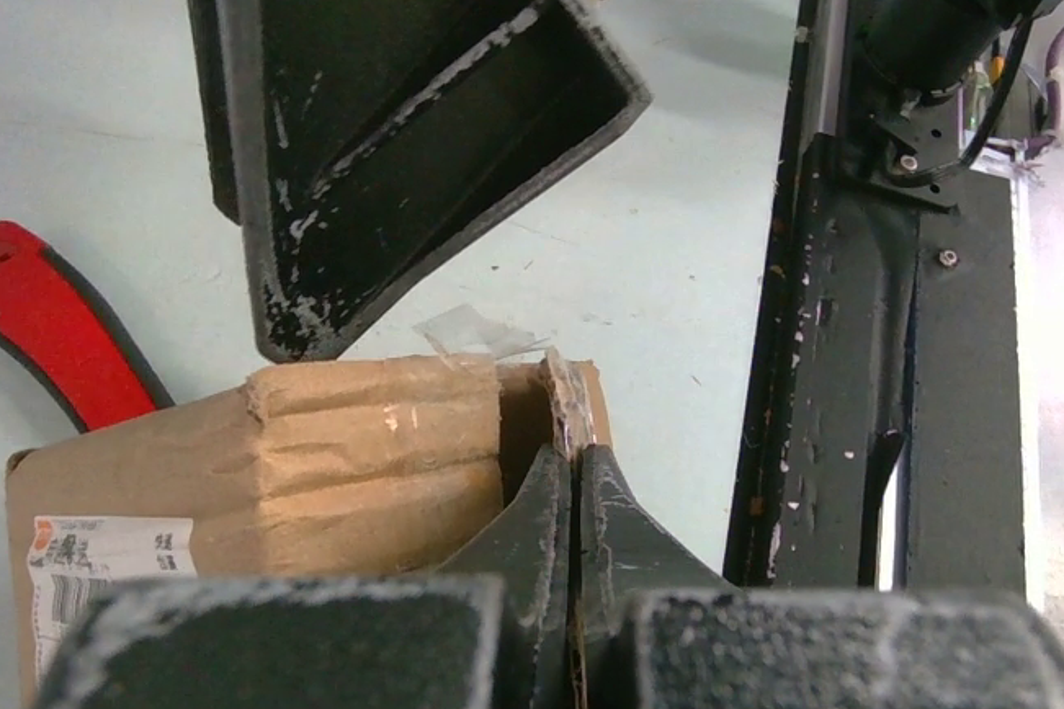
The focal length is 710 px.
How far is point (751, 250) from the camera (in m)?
0.36
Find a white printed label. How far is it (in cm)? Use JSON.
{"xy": [90, 551], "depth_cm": 13.7}
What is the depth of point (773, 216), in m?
0.37
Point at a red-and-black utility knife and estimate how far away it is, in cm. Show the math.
Position in the image: (31, 304)
Edge pixels: (28, 369), (98, 296)
Size in pixels = √((98 − 28)² + (369 − 296)²) = 101 px
True size ≈ 3.6 cm
Depth = focal length × true size / size in pixels = 710 × 3.6 / 101 = 25.3 cm
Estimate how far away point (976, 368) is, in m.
0.35
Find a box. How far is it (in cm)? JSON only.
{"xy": [335, 469], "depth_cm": 11.1}
